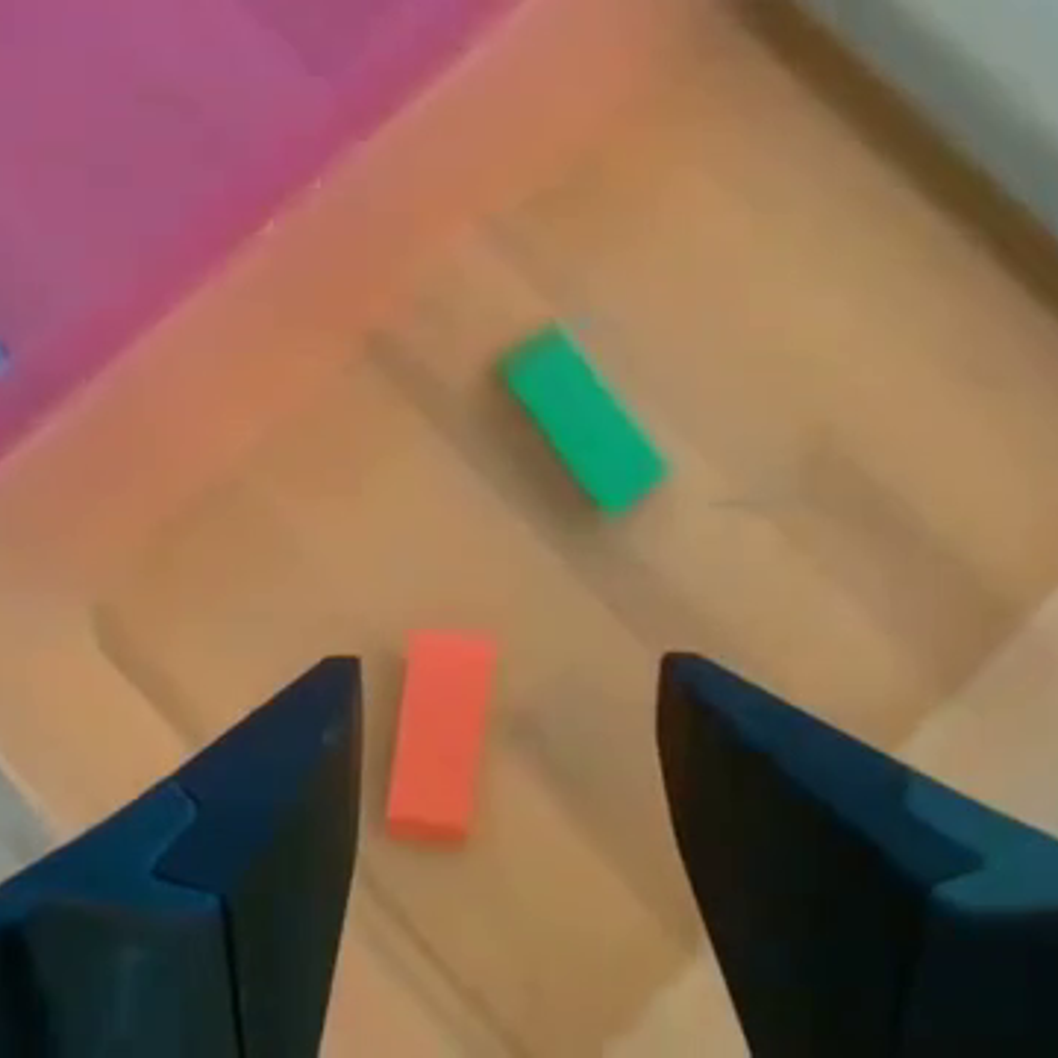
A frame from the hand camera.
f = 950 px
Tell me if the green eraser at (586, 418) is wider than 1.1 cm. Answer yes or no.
Yes.
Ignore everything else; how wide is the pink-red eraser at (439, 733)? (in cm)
Approx. 2.1 cm.
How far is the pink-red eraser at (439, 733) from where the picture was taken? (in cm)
Approx. 22.7 cm.
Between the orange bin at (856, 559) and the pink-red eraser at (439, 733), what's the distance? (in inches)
Approx. 4.5 in.
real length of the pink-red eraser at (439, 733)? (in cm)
Approx. 5.3 cm.
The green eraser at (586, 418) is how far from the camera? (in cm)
Approx. 23.6 cm.
